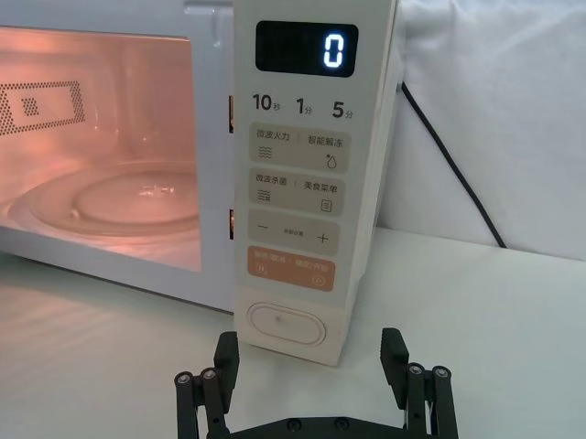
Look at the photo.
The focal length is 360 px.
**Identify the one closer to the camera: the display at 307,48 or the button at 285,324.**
The display, I think.

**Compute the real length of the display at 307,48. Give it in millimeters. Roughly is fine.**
I'd guess 51 millimetres.

